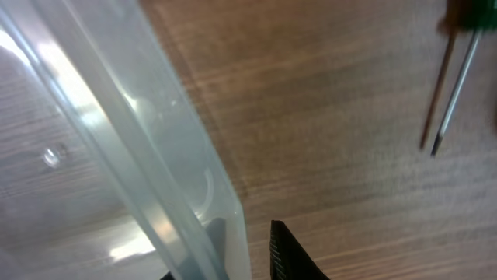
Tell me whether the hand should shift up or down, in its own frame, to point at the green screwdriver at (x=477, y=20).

Go up.

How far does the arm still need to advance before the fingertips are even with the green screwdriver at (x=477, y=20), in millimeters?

Roughly 69 millimeters ahead of the tips.

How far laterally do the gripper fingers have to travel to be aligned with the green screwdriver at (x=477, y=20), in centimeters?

Should be 11.6 centimeters to the right.

